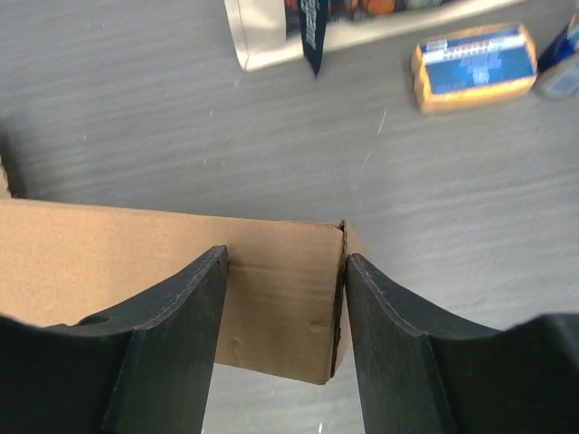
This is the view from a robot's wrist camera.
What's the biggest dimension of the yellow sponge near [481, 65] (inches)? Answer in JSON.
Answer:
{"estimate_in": 4.6}
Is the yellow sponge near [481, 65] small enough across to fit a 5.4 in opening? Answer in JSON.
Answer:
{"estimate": true}
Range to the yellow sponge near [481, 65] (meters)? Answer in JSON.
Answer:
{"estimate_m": 0.348}
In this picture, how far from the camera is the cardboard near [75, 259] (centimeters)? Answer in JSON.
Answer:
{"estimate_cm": 16.7}
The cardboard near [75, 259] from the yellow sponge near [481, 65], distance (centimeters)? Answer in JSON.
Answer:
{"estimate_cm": 38.4}
